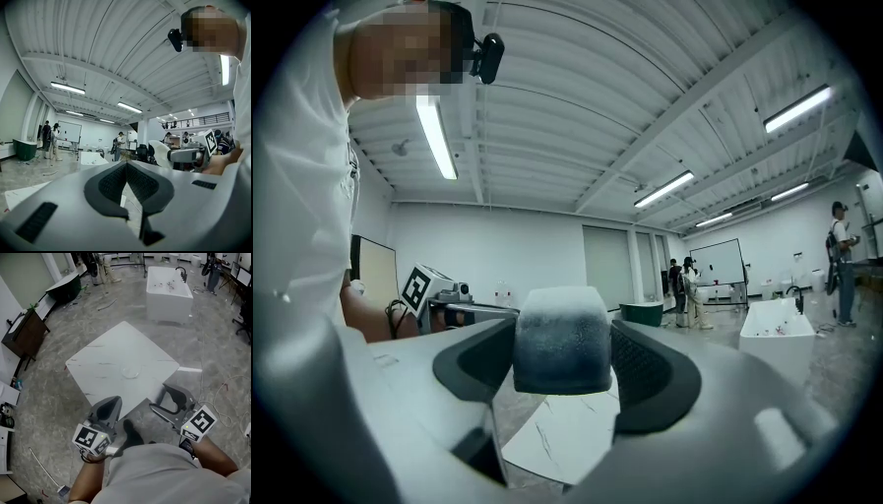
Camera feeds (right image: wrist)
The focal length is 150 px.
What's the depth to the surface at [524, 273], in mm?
Depth: 2848 mm.

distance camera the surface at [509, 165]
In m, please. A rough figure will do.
2.04 m.

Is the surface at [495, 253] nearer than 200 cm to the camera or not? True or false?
False

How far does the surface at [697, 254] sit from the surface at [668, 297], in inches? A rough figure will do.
~77 in

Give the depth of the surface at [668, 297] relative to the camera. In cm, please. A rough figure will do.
Depth: 427 cm.

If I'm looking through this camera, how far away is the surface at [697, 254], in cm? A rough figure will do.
304 cm, roughly.

